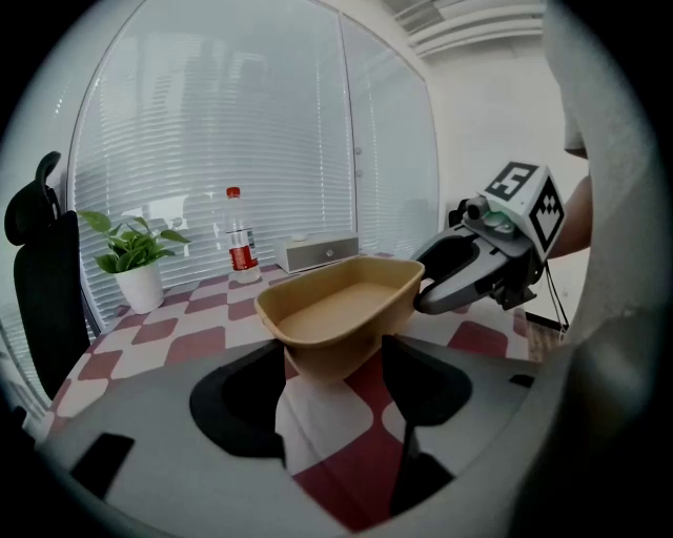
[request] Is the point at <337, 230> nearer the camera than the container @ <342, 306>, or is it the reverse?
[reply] The container @ <342, 306> sits closer.
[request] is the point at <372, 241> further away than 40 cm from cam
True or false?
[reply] True.
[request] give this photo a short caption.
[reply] two grippers at a checkered table
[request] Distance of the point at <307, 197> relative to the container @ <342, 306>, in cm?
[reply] Best guess: 53.7 cm.
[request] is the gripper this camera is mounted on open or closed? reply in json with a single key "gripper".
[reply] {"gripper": "open"}
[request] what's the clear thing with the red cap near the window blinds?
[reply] it's a plastic bottle with a red label.
